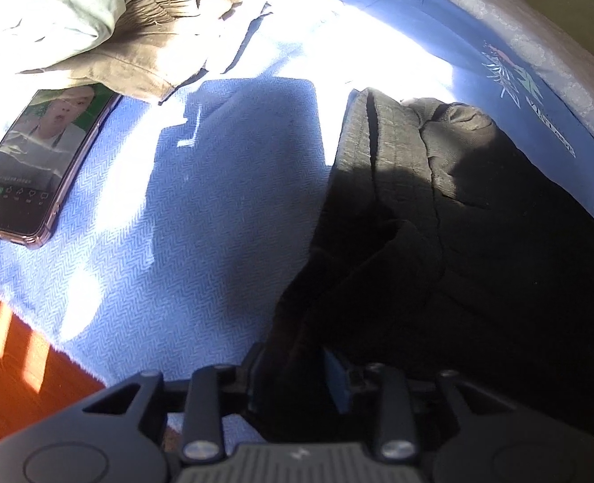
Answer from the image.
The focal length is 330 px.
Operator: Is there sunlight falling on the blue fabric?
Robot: Yes, bright patches of sunlight fall on the blue fabric.
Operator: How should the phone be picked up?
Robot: Gently, by its edges
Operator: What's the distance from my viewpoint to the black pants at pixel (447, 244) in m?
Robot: 0.208
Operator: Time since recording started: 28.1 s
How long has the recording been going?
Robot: 28.1 seconds
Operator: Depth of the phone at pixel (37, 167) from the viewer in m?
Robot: 0.153
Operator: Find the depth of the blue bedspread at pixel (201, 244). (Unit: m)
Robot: 0.177
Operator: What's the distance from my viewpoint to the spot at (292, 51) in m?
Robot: 0.282
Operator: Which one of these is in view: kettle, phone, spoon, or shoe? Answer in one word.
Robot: Phone
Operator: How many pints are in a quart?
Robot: Two pints
